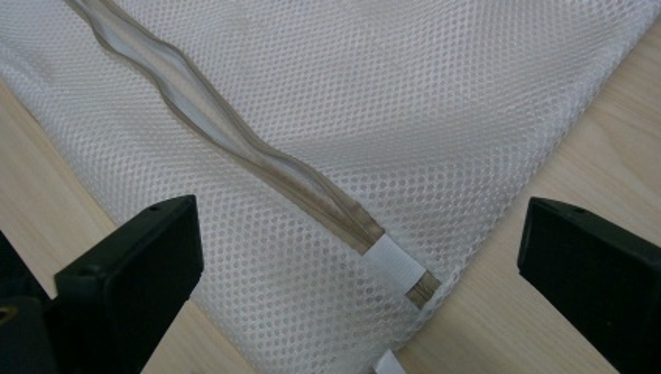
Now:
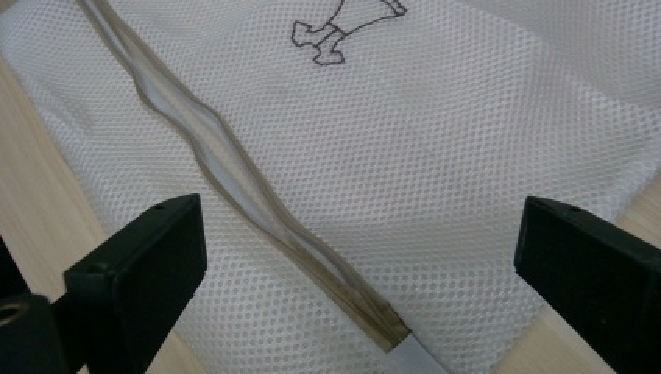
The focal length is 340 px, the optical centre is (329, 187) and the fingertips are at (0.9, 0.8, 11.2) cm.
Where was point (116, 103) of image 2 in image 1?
[75, 51]
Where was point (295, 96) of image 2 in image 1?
[257, 26]
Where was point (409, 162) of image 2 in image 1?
[375, 77]
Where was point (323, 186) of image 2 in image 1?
[291, 109]
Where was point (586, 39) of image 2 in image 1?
out of view
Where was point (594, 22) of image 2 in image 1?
out of view
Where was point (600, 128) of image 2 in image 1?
[567, 23]
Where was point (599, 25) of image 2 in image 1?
out of view
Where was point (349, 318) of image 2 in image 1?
[323, 226]
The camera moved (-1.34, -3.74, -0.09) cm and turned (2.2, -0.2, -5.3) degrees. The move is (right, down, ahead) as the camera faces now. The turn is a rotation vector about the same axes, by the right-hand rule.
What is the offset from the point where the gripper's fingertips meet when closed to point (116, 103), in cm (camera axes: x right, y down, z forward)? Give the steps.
In image 1: (75, 51)
Lens distortion: small
With the camera's turn undone = (75, 51) rotated by (-2.2, 0.2, 5.3) degrees = (94, 44)
Disparity in y = 44 − 103 = -59 px
Pixels from centre = 44 − 187 = -143 px
Depth = (focal length × move down − pixels from centre × move ahead) / disparity = (340 × (-3.74) − (-143) × (-0.09)) / (-59) = (-1271.6 − 12.87) / (-59) = -1284.47 / (-59) = 21.8 cm
Right of the camera ≈ -13.9 cm
Down from the camera ≈ -5.5 cm
From the fingertips = (right, down, depth) − fingertips = (-13.9, -5.5, 21.8) − (0.9, 0.8, 11.2) = (-14.8, -6.3, 10.6) cm
Between the fingers? no
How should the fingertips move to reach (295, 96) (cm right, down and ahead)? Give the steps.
In image 1: (257, 26)
Lens distortion: small
With the camera's turn undone = (257, 26) rotated by (-2.2, 0.2, 5.3) degrees = (274, 36)
Disparity in y = 36 − 96 = -60 px
Pixels from centre = 36 − 187 = -151 px
Depth = (focal length × move down − pixels from centre × move ahead) / disparity = (340 × (-3.74) − (-151) × (-0.09)) / (-60) = (-1271.6 − 13.59) / (-60) = -1285.19 / (-60) = 21.4 cm
Right of the camera = (x − centre x) × depth / focal length = (295 − 329) × 21.4 / 340 = -2.1 cm
Down from the camera = (y − centre y) × depth / focal length = (96 − 187) × 21.4 / 340 = -5.7 cm
From the fingertips = (right, down, depth) − fingertips = (-2.1, -5.7, 21.4) − (0.9, 0.8, 11.2) = (-3.0, -6.5, 10.2) cm
Between the fingers? no
